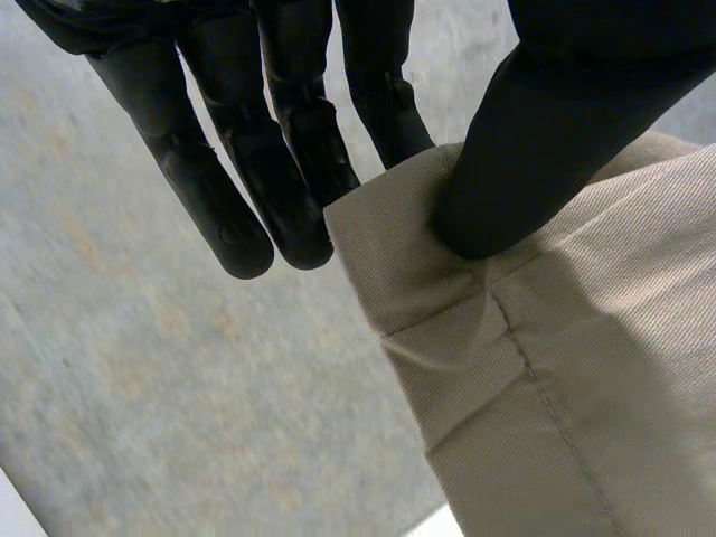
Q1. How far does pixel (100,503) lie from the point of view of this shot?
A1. 56.7cm

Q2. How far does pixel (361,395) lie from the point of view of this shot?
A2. 63.8cm

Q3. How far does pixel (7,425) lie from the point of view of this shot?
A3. 54.3cm

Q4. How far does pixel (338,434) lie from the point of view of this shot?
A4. 63.0cm

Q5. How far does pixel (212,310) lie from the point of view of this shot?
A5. 59.6cm

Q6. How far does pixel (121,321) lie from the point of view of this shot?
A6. 57.1cm

